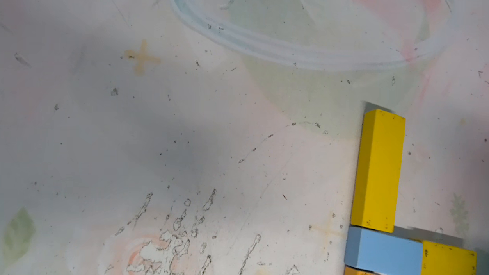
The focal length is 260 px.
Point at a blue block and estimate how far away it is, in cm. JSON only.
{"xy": [378, 252], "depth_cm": 20.2}
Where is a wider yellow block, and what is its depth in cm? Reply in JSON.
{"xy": [448, 263], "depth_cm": 21.8}
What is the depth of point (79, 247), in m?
0.168
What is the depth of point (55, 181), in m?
0.167
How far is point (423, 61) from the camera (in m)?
0.244
